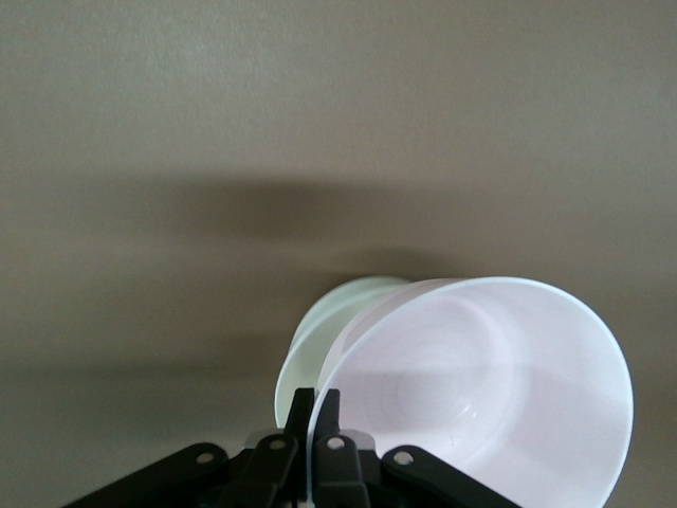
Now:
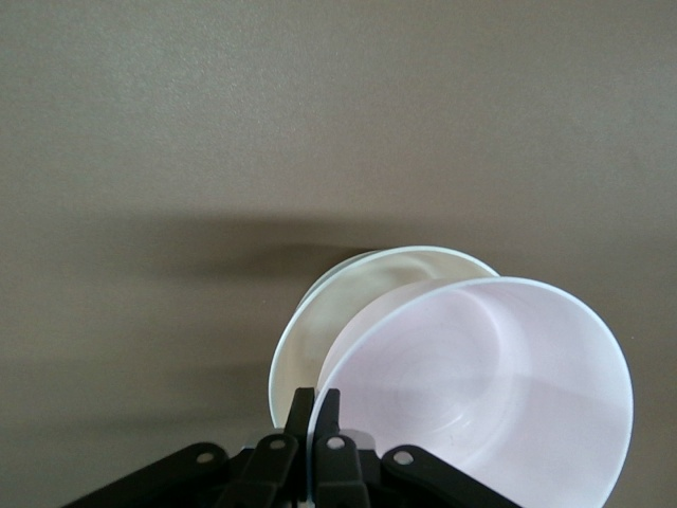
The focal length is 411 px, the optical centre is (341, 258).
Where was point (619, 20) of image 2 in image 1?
[593, 74]
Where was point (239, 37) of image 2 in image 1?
[250, 92]
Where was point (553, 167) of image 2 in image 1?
[528, 203]
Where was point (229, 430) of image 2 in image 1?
[236, 425]
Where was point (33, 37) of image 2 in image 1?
[69, 96]
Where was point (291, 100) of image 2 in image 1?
[295, 147]
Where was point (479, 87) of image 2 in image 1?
[464, 134]
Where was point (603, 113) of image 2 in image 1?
[575, 156]
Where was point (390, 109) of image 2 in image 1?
[384, 154]
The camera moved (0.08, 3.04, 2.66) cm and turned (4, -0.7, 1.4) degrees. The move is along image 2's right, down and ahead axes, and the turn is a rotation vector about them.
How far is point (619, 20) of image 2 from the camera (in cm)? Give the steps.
In image 1: (593, 74)
Lens distortion: small
With the camera's turn undone = (593, 74) rotated by (-4, 0.7, -1.4) degrees = (588, 100)
Disparity in y = 100 − 20 = 80 px
Pixels from centre = 100 − 258 = -158 px
Depth = (focal length × move down − pixels from centre × move ahead) / disparity = (411 × 3.04 − (-158) × 2.66) / 80 = (1249.44 − (-420.28)) / 80 = 1669.72 / 80 = 20.9 cm
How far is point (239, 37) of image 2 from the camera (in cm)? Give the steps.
In image 1: (250, 92)
Lens distortion: small
With the camera's turn undone = (250, 92) rotated by (-4, 0.7, -1.4) degrees = (254, 127)
Disparity in y = 127 − 37 = 90 px
Pixels from centre = 127 − 258 = -131 px
Depth = (focal length × move down − pixels from centre × move ahead) / disparity = (411 × 3.04 − (-131) × 2.66) / 90 = (1249.44 − (-348.46)) / 90 = 1597.9 / 90 = 17.8 cm
